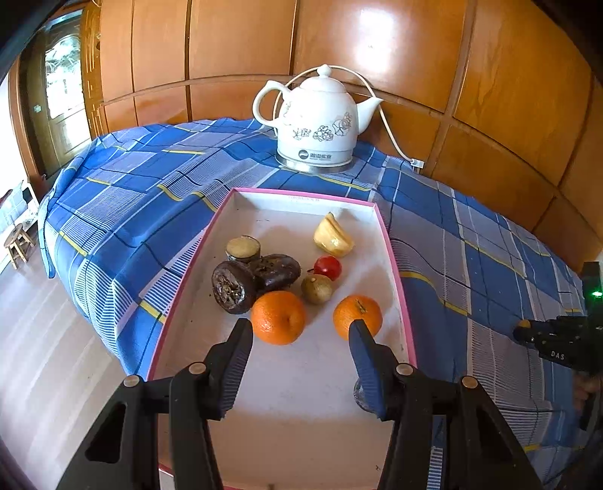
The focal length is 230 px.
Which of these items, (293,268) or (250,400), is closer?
(250,400)

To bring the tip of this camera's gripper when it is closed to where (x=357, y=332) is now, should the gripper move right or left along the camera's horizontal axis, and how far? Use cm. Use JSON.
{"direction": "right", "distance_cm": 2.7}

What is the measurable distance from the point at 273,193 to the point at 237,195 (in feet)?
0.152

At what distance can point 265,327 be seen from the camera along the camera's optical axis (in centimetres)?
15.6

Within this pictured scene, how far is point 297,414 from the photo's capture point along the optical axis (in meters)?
0.142

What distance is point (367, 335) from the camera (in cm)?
9.9

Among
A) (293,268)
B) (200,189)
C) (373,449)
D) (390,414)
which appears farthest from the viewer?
(200,189)

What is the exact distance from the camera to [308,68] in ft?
1.367

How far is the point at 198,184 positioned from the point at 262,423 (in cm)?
34.9

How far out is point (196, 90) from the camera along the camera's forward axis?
1.789ft

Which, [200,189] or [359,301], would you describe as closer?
[359,301]

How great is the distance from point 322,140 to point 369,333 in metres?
0.340

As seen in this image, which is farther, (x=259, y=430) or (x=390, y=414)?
(x=259, y=430)

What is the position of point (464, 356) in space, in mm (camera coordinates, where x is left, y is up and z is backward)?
(-169, -96, -180)

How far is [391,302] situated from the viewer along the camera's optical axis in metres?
0.201

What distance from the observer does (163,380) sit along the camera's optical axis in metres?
0.069

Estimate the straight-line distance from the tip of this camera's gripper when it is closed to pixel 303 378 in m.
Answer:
0.062

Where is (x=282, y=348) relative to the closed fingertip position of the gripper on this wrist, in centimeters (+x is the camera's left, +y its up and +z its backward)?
(1.4, -3.4, -4.8)

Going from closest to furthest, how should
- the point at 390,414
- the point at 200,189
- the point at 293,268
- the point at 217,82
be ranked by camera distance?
the point at 390,414 → the point at 293,268 → the point at 200,189 → the point at 217,82

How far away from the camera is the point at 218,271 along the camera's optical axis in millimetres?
180

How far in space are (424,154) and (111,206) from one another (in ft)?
2.207

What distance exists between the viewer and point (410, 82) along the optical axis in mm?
351

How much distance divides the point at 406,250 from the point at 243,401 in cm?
22.7

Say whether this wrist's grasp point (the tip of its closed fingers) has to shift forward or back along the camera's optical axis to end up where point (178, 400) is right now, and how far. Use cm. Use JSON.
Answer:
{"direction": "back", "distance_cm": 7.5}

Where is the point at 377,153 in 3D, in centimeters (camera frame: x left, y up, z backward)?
(-19.1, 26.8, -50.2)

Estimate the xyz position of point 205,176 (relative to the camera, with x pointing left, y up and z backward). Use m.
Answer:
(0.161, 0.148, -0.354)

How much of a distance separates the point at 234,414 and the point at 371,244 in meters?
0.228
